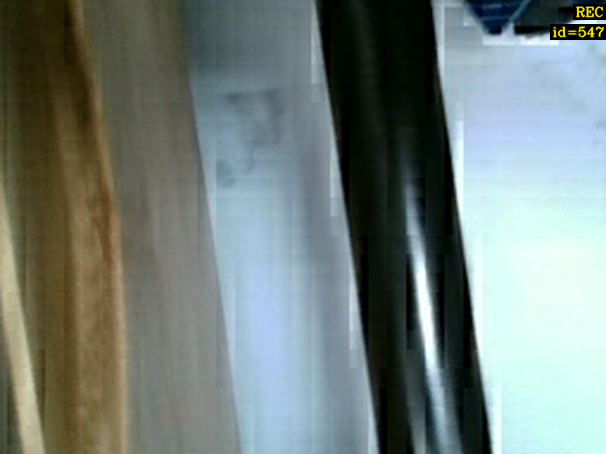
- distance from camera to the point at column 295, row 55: 0.213 m
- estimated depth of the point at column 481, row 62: 0.213 m
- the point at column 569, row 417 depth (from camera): 0.215 m
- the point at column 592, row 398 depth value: 0.214 m
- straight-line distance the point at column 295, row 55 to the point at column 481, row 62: 0.055 m
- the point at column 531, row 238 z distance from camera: 0.214 m
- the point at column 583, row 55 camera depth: 0.210 m
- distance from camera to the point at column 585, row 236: 0.212 m
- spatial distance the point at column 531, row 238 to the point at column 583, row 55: 0.056 m
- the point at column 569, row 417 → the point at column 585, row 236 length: 0.054 m
